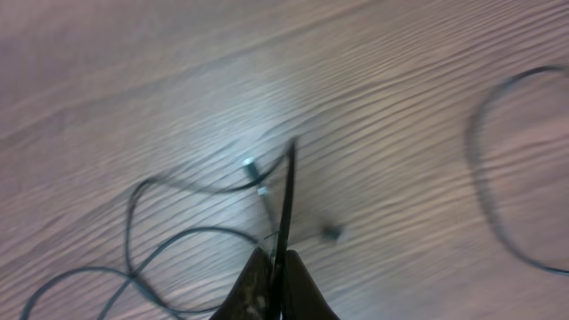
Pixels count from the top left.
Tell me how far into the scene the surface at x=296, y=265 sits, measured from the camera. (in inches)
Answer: 3.2
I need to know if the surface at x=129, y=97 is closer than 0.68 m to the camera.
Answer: yes
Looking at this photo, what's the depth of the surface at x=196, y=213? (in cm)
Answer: 29.9
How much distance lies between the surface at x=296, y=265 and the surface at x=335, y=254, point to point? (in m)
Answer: 0.242
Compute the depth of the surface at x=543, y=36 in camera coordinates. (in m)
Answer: 0.320
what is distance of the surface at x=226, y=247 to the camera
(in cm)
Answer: 30.0
